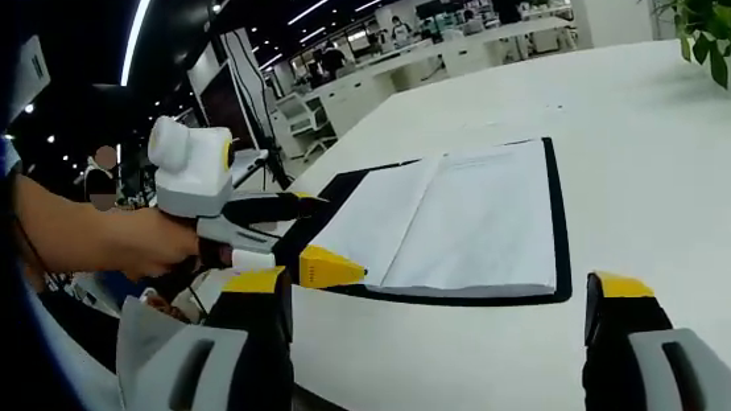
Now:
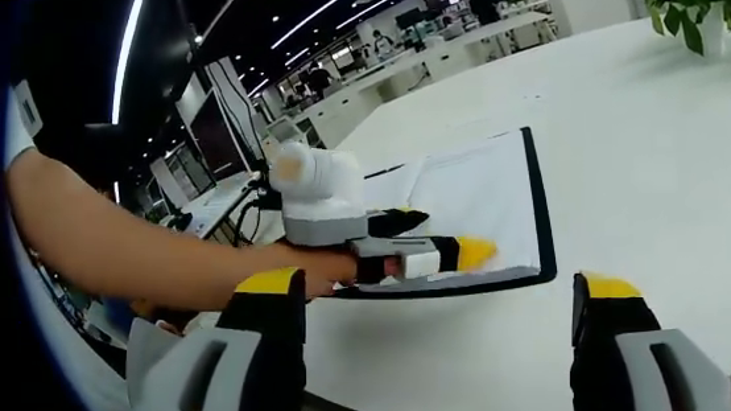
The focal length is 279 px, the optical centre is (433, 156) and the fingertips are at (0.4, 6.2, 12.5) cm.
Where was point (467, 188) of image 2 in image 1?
[485, 194]
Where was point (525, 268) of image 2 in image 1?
[541, 286]
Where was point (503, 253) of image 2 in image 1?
[519, 266]
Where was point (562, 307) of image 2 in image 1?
[574, 326]
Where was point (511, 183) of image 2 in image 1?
[530, 194]
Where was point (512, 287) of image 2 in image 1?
[526, 303]
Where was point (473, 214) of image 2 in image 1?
[490, 222]
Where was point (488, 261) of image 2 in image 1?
[503, 274]
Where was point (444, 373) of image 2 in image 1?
[449, 382]
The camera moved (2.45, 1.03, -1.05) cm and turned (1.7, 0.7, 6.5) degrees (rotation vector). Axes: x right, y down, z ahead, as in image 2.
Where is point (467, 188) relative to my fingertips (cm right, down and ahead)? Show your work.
In image 1: (485, 194)
Lens distortion: small
Corrected for the turn = (485, 194) rotated by (-1.7, -0.7, -6.5) degrees = (486, 196)
Shift in x = 486 − 467 = 19 px
Pixels from centre = 486 − 433 = 53 px
Depth = (focal length × move right − pixels from centre × move ahead) / shift = (279 × 2.45 − 53 × (-1.05)) / 19 = (683.55 − (-55.65)) / 19 = 739.2 / 19 = 38.9 cm
Right of the camera = (x − centre x) × depth / focal length = (467 − 433) × 38.9 / 279 = 4.7 cm
Down from the camera = (y − centre y) × depth / focal length = (188 − 156) × 38.9 / 279 = 4.5 cm
From the fingertips = (right, down, depth) − fingertips = (4.7, 4.5, 38.9) − (0.4, 6.2, 12.5) = (4.3, -1.7, 26.4) cm
Would the fingertips close on that exact spot? no
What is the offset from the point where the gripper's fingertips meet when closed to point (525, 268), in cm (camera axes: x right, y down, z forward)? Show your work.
In image 1: (541, 286)
Lens distortion: too large to triangulate
Depth by eye ≈ 23.1 cm
Right of the camera ≈ 8.4 cm
Down from the camera ≈ 10.3 cm
From the fingertips = (right, down, depth) − fingertips = (8.4, 10.3, 23.1) − (0.4, 6.2, 12.5) = (8.0, 4.1, 10.6) cm
Would the fingertips close on that exact spot? no
